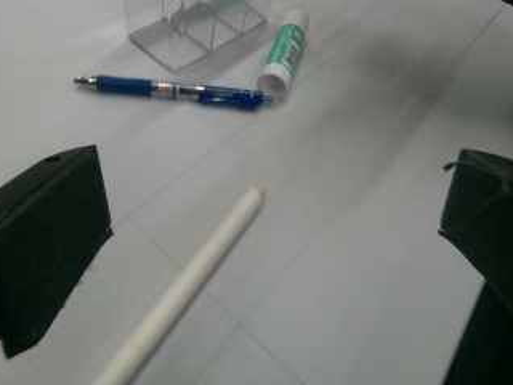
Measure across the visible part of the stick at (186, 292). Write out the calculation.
Real size ≈ 1.5 cm
Opposite edges: (174, 282), (195, 299)
Size in pixels = √((195 - 174)² + (299 - 282)²) = 27 px
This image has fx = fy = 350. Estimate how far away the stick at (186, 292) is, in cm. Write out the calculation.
Distance from the camera = focal length · real size / size in pixels = 350 · 1.5 / 27 = 19.4 cm
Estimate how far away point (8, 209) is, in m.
0.060
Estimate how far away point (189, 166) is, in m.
0.238
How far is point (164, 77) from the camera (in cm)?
27.5
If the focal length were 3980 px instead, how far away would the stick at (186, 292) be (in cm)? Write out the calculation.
Distance from the camera = focal length · real size / size in pixels = 3980 · 1.5 / 27 = 221.1 cm
